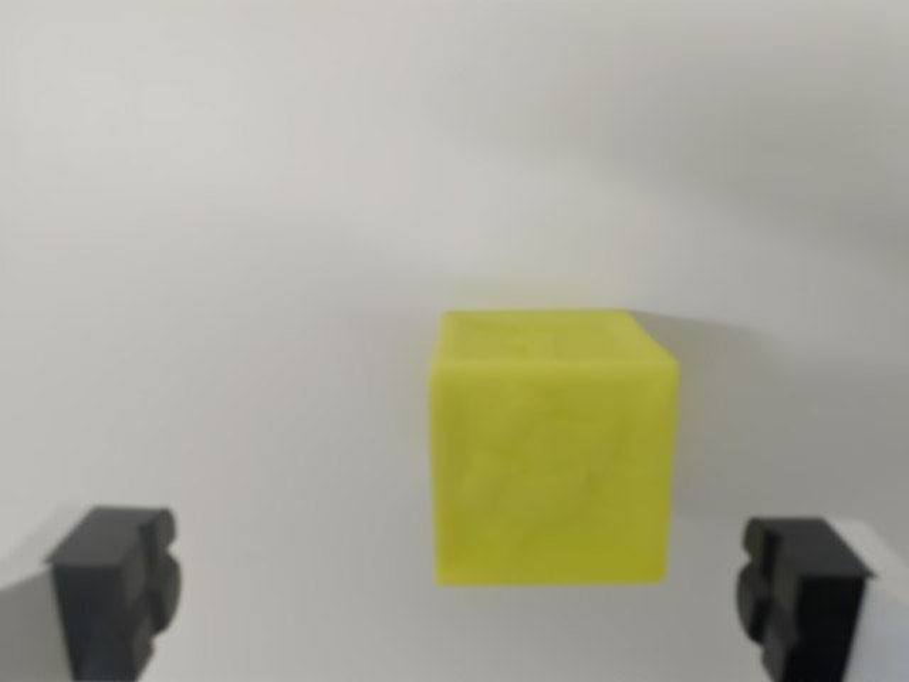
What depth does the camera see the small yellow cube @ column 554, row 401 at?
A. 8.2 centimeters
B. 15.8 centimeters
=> B. 15.8 centimeters
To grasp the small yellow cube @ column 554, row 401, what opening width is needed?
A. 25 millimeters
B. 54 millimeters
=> B. 54 millimeters
